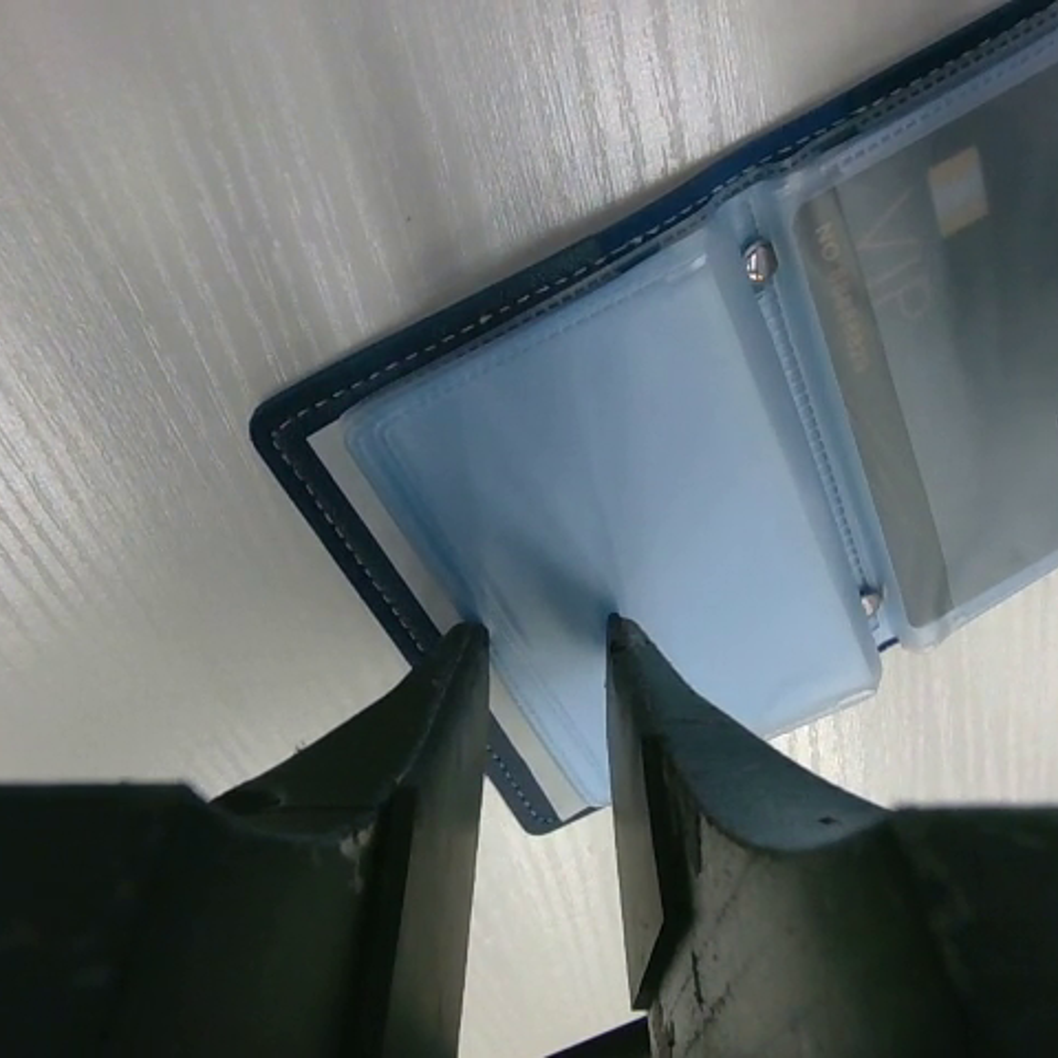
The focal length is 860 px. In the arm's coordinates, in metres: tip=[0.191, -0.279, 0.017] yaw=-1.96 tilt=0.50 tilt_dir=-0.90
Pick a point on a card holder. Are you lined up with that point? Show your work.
Card holder: at (759, 430)
Where the gripper would land: (543, 641)
Offset right in the image ≈ 0.035 m
Offset up in the image ≈ 0.036 m
Image right, in the arm's axes = (cos(yaw), sin(yaw)) = (cos(-1.96), sin(-1.96)) = (-0.379, -0.925)
Image up, in the arm's axes = (-sin(yaw), cos(yaw)) = (0.925, -0.379)
Move = offset right × image right + offset up × image up = 0.035 × (-0.379, -0.925) + 0.036 × (0.925, -0.379) = (0.020, -0.046) m
New position = tip + move = (0.191, -0.279) + (0.020, -0.046) = (0.211, -0.325) m
Length of the move = √(0.020² + (-0.046)²) = 0.050 m
Lined up (within 0.02 m)? 0.050 ≥ 0.02, so no
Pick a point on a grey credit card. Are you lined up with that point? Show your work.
Grey credit card: at (970, 258)
Where the gripper would land: (543, 641)
Offset right in the image ≈ 0.069 m
Offset up in the image ≈ 0.062 m
Image right, in the arm's axes = (cos(yaw), sin(yaw)) = (cos(-1.96), sin(-1.96)) = (-0.379, -0.925)
Image up, in the arm's axes = (-sin(yaw), cos(yaw)) = (0.925, -0.379)
Move = offset right × image right + offset up × image up = 0.069 × (-0.379, -0.925) + 0.062 × (0.925, -0.379) = (0.031, -0.087) m
New position = tip + move = (0.191, -0.279) + (0.031, -0.087) = (0.222, -0.366) m
Length of the move = √(0.031² + (-0.087)²) = 0.092 m
Lined up (within 0.02 m)? 0.092 ≥ 0.02, so no
